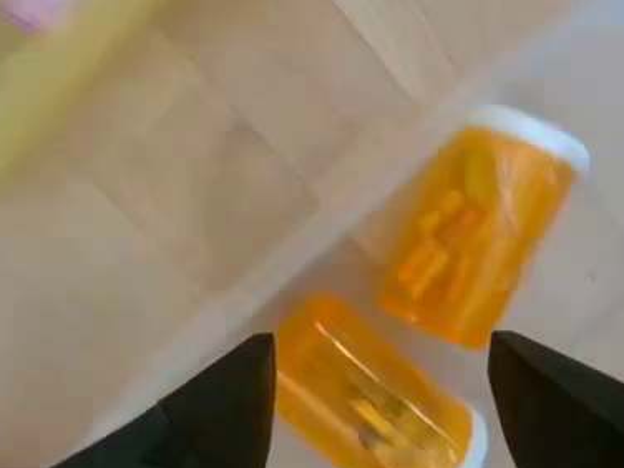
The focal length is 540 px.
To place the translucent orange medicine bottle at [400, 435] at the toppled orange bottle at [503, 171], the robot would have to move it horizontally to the right in the image.
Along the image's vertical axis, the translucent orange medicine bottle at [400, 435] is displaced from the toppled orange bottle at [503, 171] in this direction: down.
